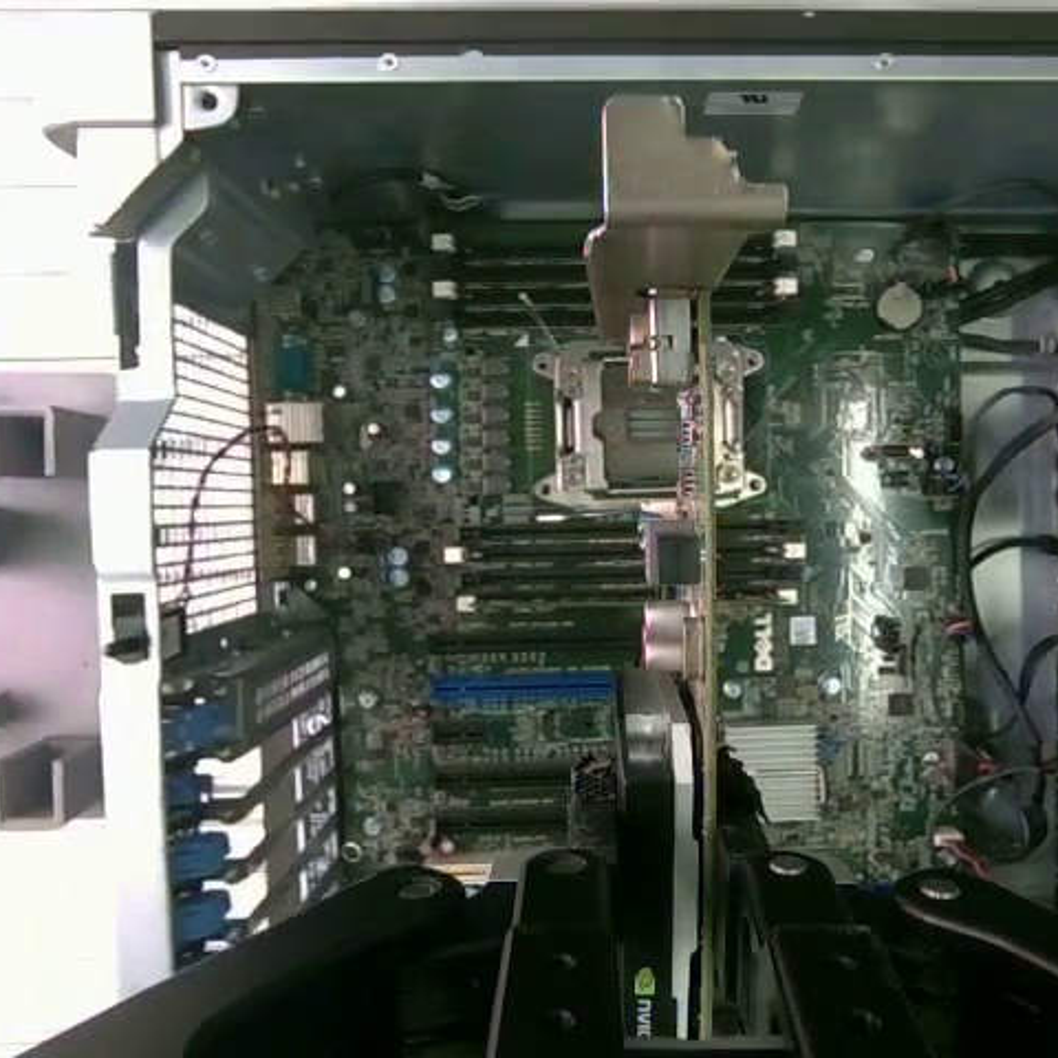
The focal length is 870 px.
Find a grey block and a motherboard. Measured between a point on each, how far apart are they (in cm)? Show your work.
Grey block: at (47, 783), depth ~ 38.2 cm
Motherboard: at (474, 468), depth ~ 38.7 cm
Gap in the image plane ~ 23.7 cm
Depth gap = 38.7 - 38.2 = 0.5 cm
Distance = sqrt(gap in the image plane**2 + depth gap**2) = sqrt(23.7**2 + 0.5**2) = 23.7 cm
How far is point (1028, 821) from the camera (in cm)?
38.6
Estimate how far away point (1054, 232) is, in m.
0.395
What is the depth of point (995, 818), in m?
0.396
